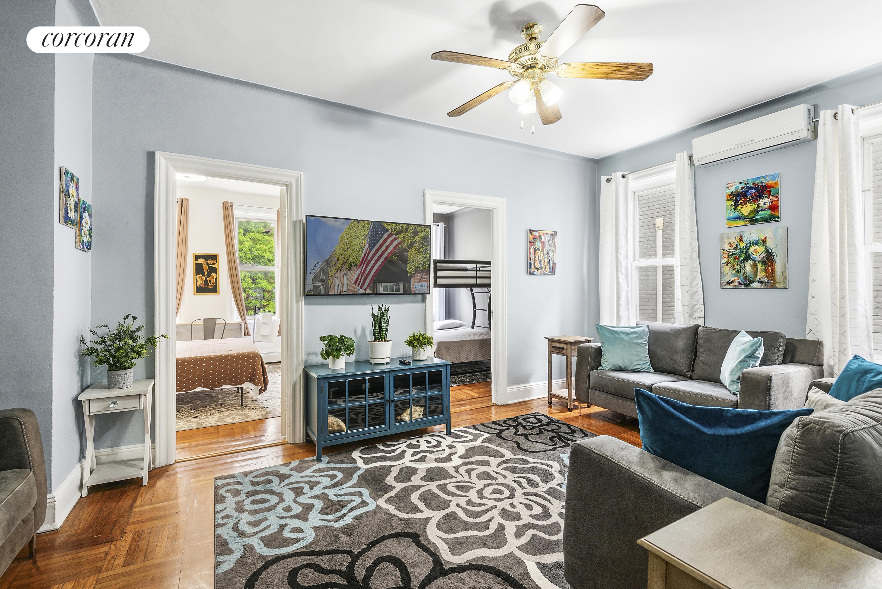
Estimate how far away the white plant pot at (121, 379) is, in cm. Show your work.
Edge pixels: (107, 378), (132, 378)
Actual size ~ 15.7 cm
Size in pixels = 132 - 107 = 25 px
Focal length ~ 430 px
Distance = focal length * actual size / size in pixels = 430 * 15.7 / 25 = 270.0 cm
